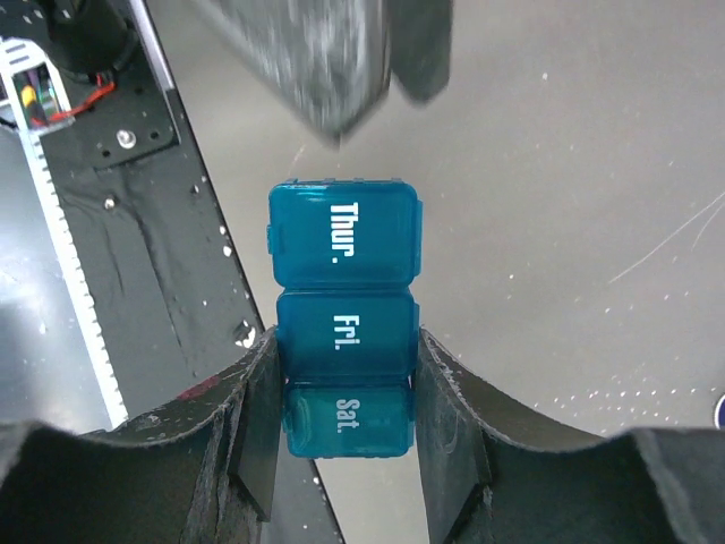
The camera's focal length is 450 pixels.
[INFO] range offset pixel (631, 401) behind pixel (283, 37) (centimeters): 26.5
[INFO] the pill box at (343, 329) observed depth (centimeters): 12.6
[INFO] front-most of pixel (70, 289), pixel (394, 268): pixel (394, 268)
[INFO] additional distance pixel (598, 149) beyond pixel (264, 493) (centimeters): 25.1
